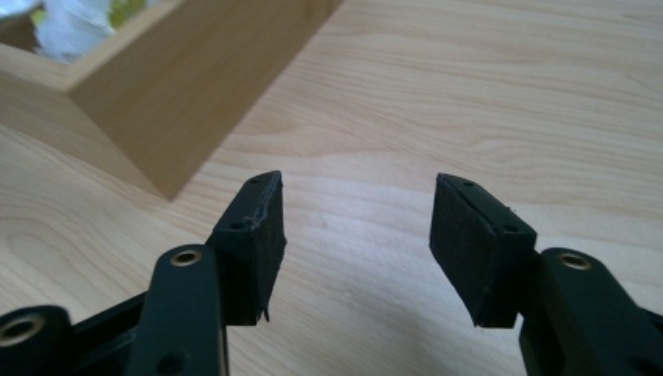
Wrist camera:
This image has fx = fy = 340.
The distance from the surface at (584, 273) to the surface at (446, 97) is 15.0 cm.
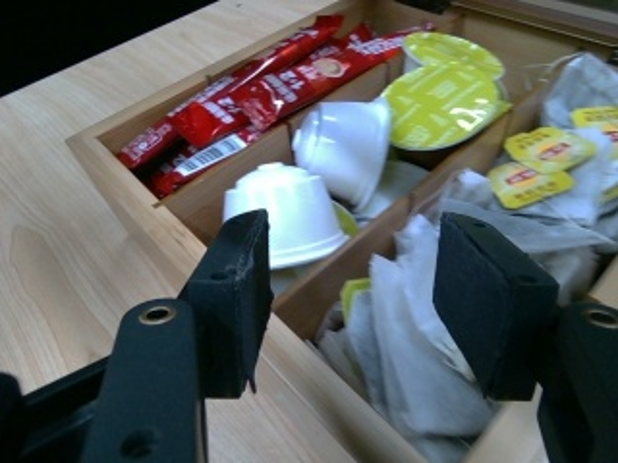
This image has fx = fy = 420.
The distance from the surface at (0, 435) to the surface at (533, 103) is 22.4 cm.
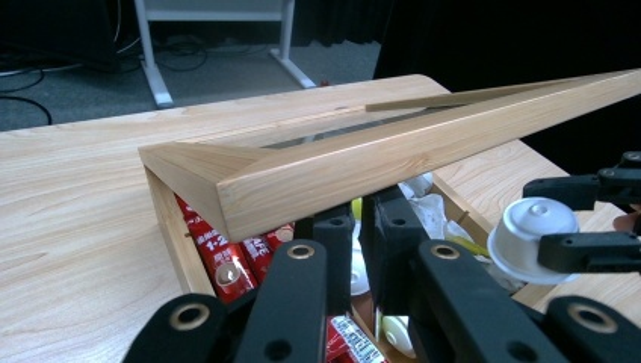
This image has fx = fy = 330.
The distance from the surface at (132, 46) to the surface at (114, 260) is 179.8 cm.
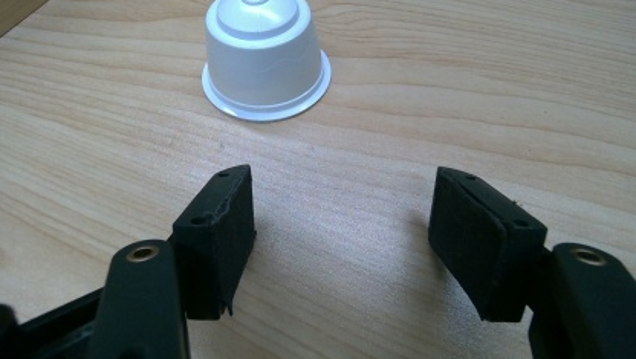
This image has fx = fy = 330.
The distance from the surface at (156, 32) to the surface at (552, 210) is 17.9 cm.
